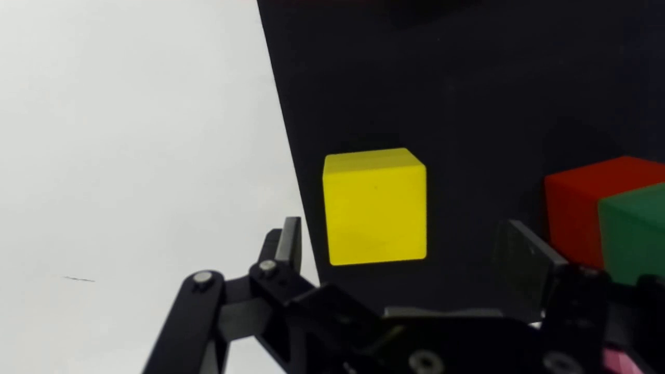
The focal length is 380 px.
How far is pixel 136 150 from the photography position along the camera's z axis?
238 millimetres

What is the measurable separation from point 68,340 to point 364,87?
0.907ft

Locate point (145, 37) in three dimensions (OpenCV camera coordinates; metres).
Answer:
(-0.108, -0.087, 0.219)

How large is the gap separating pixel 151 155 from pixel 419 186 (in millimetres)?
166

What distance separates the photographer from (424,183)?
18.5 cm

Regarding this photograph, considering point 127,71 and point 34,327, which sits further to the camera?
point 34,327

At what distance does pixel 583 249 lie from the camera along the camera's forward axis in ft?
0.666

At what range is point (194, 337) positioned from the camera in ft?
0.290

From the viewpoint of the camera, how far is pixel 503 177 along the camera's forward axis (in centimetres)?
23.6

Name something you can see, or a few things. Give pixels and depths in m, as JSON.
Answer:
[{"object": "black mat", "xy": [468, 93], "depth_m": 0.223}, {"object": "yellow cube", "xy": [376, 216], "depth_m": 0.190}]

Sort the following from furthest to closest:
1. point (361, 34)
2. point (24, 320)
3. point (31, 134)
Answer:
point (24, 320)
point (31, 134)
point (361, 34)

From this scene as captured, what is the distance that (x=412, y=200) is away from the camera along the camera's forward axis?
7.36 inches

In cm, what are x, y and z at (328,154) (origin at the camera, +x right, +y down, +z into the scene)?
(-0.2, -2.1, 23.5)

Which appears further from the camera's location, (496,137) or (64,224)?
(64,224)

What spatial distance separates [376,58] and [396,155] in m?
0.057

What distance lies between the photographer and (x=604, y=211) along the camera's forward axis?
0.586 feet

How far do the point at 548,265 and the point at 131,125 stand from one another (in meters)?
0.232

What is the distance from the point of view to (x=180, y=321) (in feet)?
0.307
